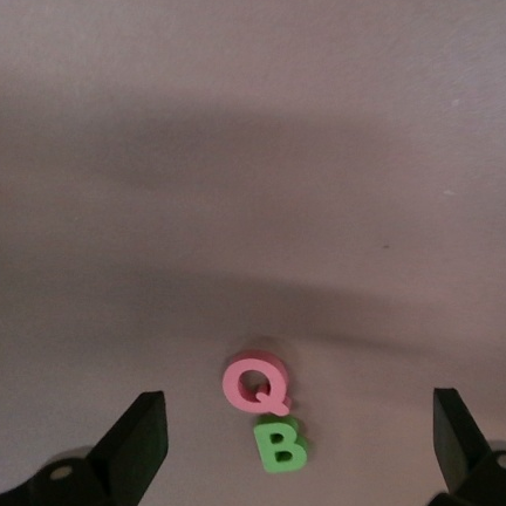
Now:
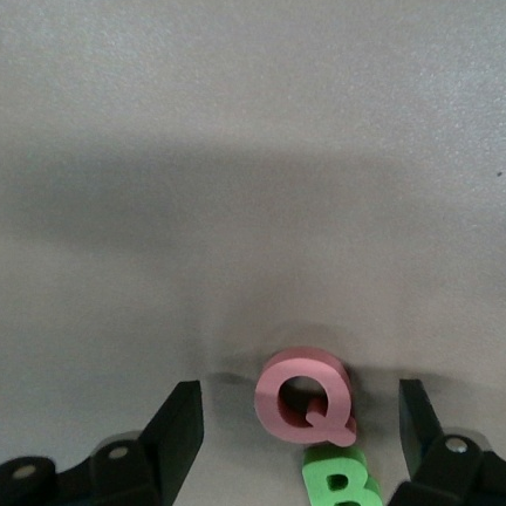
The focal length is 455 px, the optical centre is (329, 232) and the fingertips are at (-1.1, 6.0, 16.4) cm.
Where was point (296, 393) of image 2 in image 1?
[250, 379]
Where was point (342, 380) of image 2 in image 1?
[280, 373]
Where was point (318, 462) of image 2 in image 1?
[264, 424]
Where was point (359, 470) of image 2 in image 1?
[291, 431]
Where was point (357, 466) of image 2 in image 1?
[290, 429]
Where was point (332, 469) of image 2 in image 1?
[273, 429]
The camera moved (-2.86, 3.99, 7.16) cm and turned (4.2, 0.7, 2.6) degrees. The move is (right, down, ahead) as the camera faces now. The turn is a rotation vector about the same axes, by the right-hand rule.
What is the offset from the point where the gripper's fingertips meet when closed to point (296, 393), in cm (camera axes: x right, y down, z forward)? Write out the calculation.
Same point in image 1: (250, 379)
Lens distortion: small
With the camera's turn undone = (250, 379) rotated by (-4.2, -0.7, -2.6) degrees = (250, 421)
Parallax in x = 250 - 296 = -46 px
Pixels from centre = 250 - 329 = -79 px
Depth = (focal length · move right - pixels from centre · move ahead) / parallax = (455 · (-2.86) - (-79) · 7.16) / (-46) = (-1301.3 - (-565.64)) / (-46) = -735.66 / (-46) = 16.0 cm
Right of the camera = (x - centre x) · depth / focal length = (296 - 329) · 16.0 / 455 = -1.2 cm
Down from the camera = (y - centre y) · depth / focal length = (393 - 232) · 16.0 / 455 = 5.7 cm
From the fingertips = (right, down, depth) - fingertips = (-1.2, 5.7, 16.0) - (-1.1, 6.0, 16.4) = (-0.1, -0.3, -0.4) cm
Would closing now pinch that exact spot? yes
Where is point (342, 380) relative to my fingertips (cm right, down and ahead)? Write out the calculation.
Same point in image 1: (280, 373)
Lens distortion: small
With the camera's turn undone = (280, 373) rotated by (-4.2, -0.7, -2.6) degrees = (280, 413)
Parallax in x = 280 - 342 = -62 px
Pixels from centre = 280 - 329 = -49 px
Depth = (focal length · move right - pixels from centre · move ahead) / parallax = (455 · (-2.86) - (-49) · 7.16) / (-62) = (-1301.3 - (-350.84)) / (-62) = -950.46 / (-62) = 15.3 cm
Right of the camera = (x - centre x) · depth / focal length = (342 - 329) · 15.3 / 455 = 0.4 cm
Down from the camera = (y - centre y) · depth / focal length = (380 - 232) · 15.3 / 455 = 5.0 cm
From the fingertips = (right, down, depth) - fingertips = (0.4, 5.0, 15.3) - (-1.1, 6.0, 16.4) = (1.5, -1.0, -1.1) cm
Would closing now pinch that exact spot? maybe
